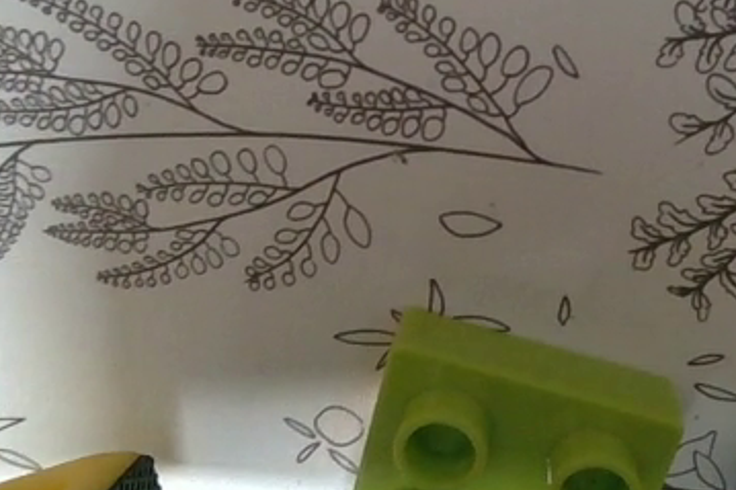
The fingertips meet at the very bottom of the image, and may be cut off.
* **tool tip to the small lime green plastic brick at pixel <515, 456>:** 14 mm
